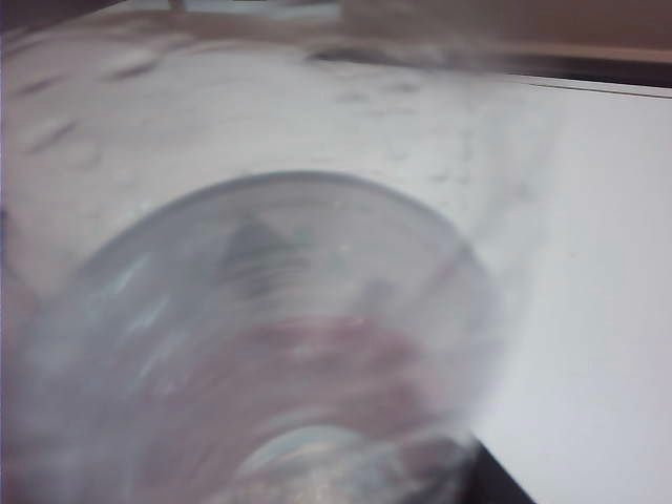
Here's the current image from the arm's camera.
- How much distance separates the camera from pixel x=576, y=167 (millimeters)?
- 300 millimeters
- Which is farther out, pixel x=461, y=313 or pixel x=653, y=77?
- pixel x=653, y=77
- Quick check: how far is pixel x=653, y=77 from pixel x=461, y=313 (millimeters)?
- 304 millimeters
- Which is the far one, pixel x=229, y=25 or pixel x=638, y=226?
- pixel x=229, y=25
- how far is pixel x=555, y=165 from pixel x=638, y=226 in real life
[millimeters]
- 70 millimeters
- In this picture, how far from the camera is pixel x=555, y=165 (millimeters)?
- 305 millimeters
